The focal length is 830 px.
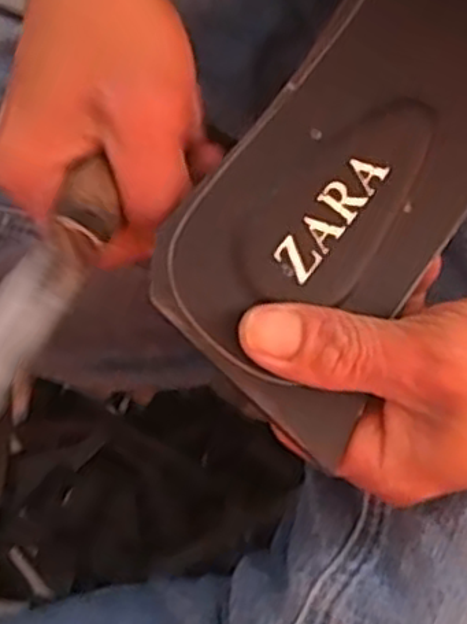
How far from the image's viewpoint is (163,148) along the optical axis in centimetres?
25.5

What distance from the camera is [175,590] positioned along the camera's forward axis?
329 mm

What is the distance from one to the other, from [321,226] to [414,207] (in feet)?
0.101

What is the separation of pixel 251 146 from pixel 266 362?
67mm

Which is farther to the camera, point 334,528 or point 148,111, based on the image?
point 334,528

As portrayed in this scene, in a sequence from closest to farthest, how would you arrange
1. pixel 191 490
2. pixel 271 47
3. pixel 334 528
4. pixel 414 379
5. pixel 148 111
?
1. pixel 414 379
2. pixel 148 111
3. pixel 334 528
4. pixel 271 47
5. pixel 191 490

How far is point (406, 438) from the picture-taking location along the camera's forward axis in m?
0.239

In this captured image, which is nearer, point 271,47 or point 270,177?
point 270,177

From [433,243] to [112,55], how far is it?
0.377 ft

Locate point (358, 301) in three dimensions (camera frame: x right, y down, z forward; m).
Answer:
(0.039, -0.004, 0.253)

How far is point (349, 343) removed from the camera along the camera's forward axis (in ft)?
0.777

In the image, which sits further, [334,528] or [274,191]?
[334,528]

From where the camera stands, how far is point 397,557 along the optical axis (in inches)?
10.17

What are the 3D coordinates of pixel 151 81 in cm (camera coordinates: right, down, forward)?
(-2.5, -7.2, 25.3)

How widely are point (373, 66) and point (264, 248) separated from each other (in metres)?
0.070

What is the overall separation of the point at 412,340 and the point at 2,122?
0.145 metres

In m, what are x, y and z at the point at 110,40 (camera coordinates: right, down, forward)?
(-0.038, -0.083, 0.250)

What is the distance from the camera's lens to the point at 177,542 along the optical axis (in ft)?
1.427

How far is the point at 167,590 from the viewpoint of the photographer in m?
0.331

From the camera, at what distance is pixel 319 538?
0.919ft

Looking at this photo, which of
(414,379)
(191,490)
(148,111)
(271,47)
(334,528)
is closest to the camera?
(414,379)

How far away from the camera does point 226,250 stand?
25.1cm

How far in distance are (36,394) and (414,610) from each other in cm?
28.4
